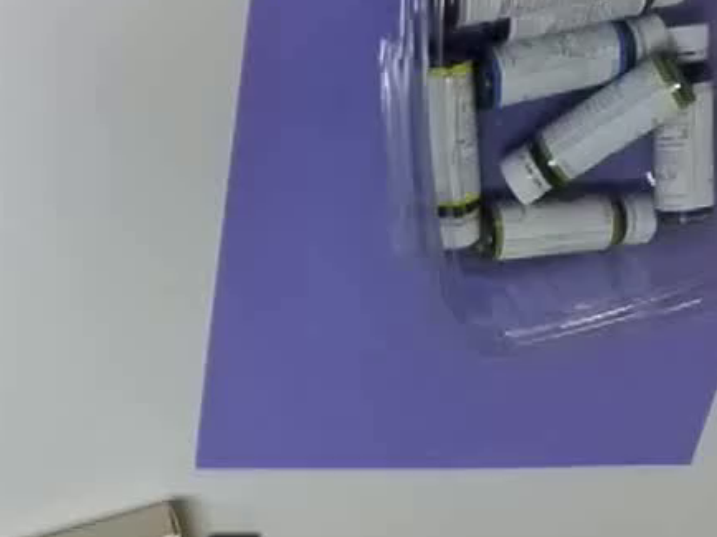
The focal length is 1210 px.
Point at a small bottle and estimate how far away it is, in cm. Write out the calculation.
Position in the image: (613, 118)
Endpoints: (508, 186), (681, 74)
Size in the image = √((681 − 508)² + (186 − 74)²) = 206 px
Real size ≈ 8.0 cm
Distance from the camera = focal length × real size ÷ size in the image = 1210 × 8.0 ÷ 206 = 47.0 cm
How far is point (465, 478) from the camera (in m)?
0.587
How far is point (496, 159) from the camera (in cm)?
49.6
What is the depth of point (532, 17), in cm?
45.7
